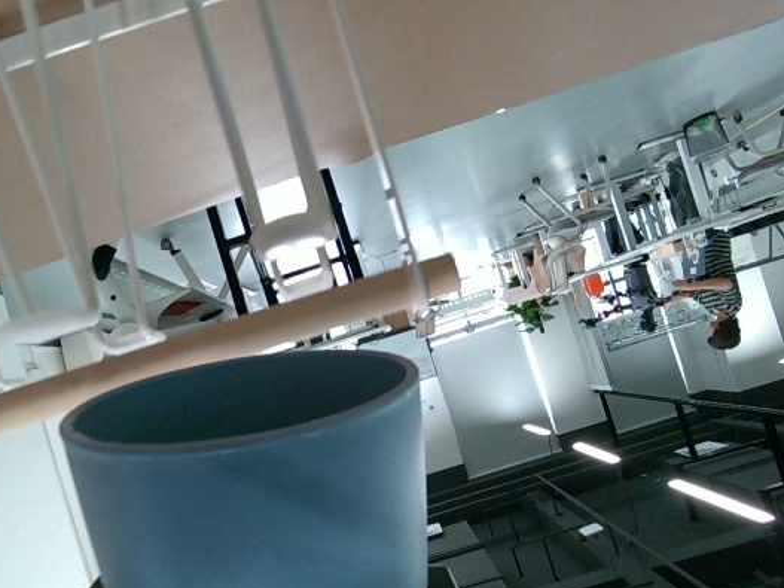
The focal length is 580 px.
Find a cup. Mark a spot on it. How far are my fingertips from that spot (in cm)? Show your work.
Where the fingertips would meet: pixel (280, 581), depth ≈ 16.4 cm
Cup: pixel (261, 536), depth ≈ 9.3 cm
Ahead = object depth − fingertip depth = 9.3 − 16.4 = -7.1 cm
Right of the fingertips ≈ 0.1 cm
Down from the fingertips ≈ -3.4 cm
Straight-line distance = √(ahead² + right² + down²) = √((-7.1)² + 0.1² + (-3.4)²) = 7.9 cm
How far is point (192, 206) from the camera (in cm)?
53.9
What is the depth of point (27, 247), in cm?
51.2
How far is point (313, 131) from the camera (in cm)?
45.9
